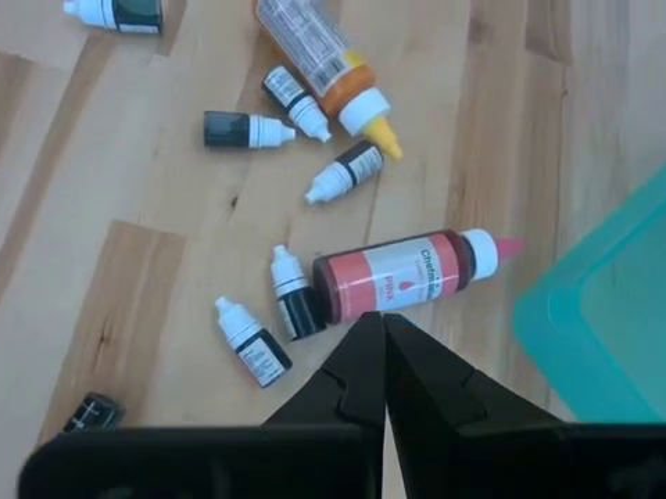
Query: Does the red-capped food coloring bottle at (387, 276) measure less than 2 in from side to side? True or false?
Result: True.
